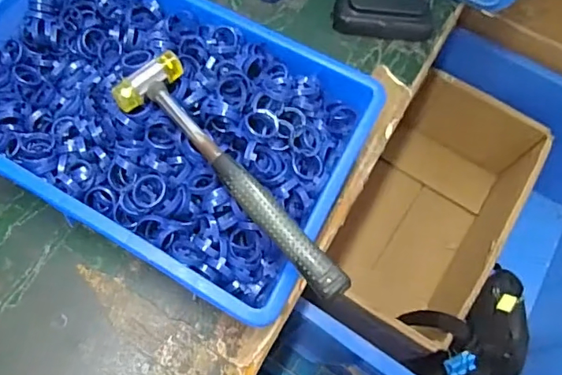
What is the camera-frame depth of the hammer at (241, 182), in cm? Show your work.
Edges: (142, 65), (324, 300)
True span across the view ≈ 22.8 cm
Apparent span = sqrt((324 - 142)^2 + (300 - 65)^2) = 297 px
Focal length ≈ 480 px
Distance = focal length * true span / apparent span = 480 * 22.8 / 297 = 36.8 cm
